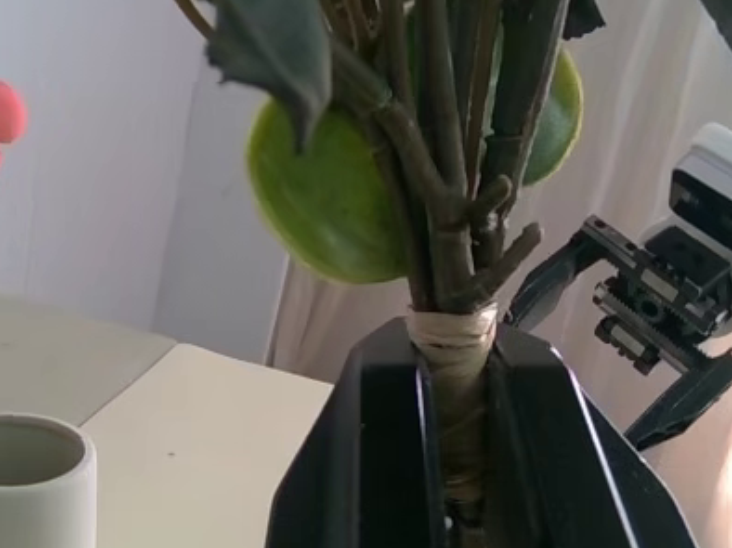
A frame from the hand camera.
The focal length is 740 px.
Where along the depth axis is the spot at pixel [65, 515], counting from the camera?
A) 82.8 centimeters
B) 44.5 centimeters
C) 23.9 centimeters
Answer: C
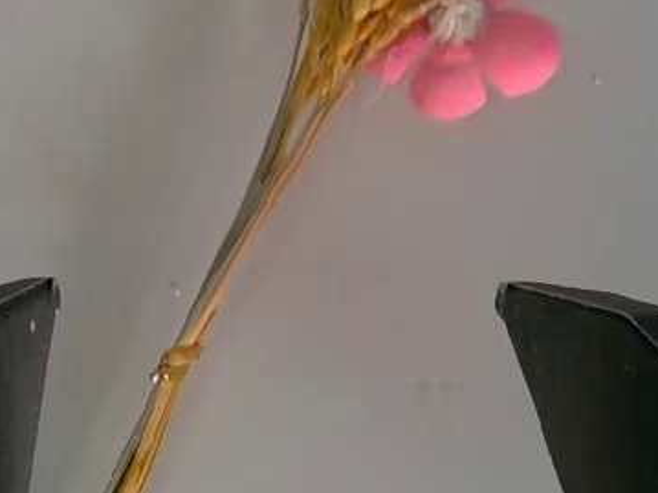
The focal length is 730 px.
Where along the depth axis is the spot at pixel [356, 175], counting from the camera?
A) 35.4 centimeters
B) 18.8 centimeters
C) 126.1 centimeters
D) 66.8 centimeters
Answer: B
